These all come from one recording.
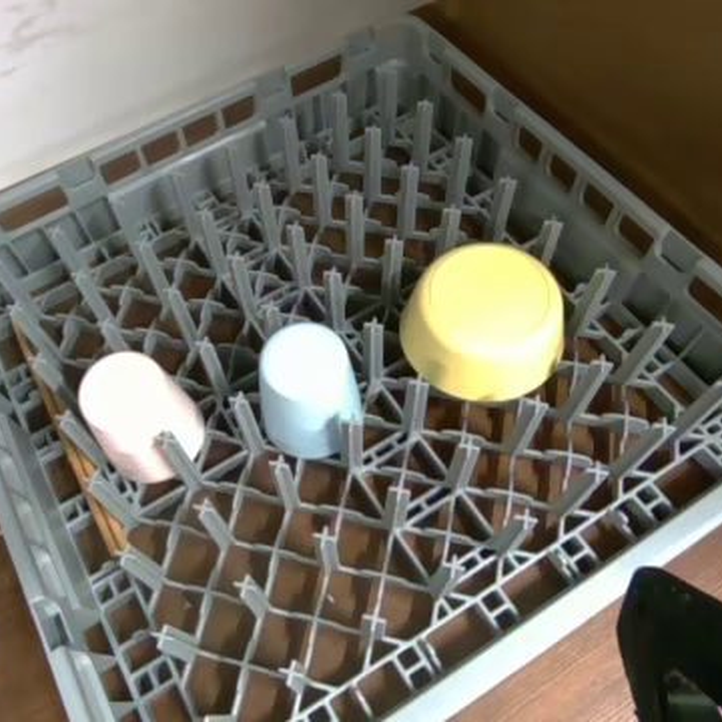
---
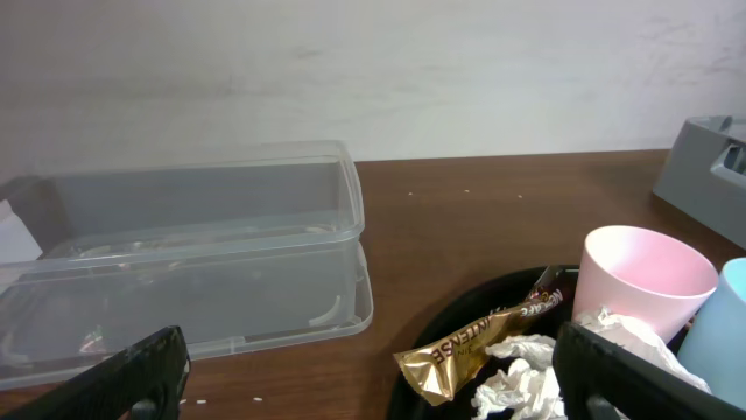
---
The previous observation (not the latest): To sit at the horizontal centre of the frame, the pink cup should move right.
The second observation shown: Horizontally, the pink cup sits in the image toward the right.
